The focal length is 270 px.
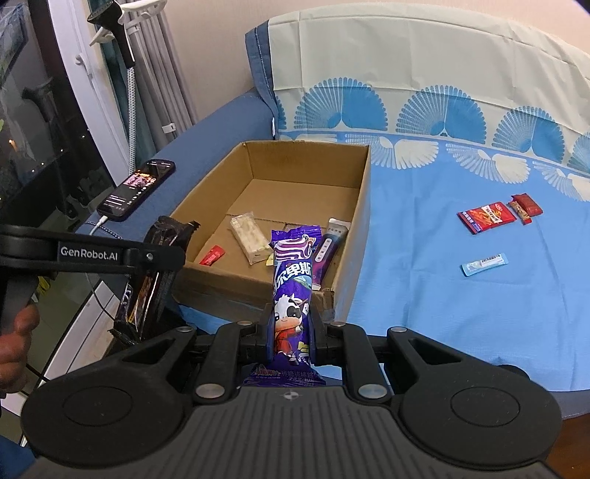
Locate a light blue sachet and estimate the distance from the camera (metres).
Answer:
(485, 264), 0.402 metres

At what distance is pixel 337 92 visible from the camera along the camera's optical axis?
2.272ft

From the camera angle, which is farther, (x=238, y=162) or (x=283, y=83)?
(x=283, y=83)

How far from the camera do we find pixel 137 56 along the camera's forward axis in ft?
2.062

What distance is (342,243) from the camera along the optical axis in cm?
46.2

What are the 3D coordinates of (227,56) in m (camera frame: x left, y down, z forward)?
(0.253, -0.741, 0.870)

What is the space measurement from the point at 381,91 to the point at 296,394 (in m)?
0.796

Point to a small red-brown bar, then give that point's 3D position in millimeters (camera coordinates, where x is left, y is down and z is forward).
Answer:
(526, 207), at (-539, -89, 462)

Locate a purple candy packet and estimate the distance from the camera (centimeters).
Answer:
[291, 280], 14.3 centimeters

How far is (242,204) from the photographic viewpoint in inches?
22.71

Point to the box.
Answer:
(365, 192)

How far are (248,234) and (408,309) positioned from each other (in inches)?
11.32

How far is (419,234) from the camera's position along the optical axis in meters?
0.484

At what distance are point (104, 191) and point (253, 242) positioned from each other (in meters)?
1.181

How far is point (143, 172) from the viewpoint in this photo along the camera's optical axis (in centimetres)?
45.4

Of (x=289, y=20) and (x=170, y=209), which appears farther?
(x=289, y=20)

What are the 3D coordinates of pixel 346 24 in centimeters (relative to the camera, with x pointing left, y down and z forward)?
(-15.0, -61.2, 56.8)

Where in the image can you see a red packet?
(486, 216)

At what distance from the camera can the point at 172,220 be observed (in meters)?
0.226

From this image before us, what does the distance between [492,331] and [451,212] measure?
0.275 metres

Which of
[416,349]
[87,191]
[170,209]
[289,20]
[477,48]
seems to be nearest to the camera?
[416,349]

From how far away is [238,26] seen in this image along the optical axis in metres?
0.767
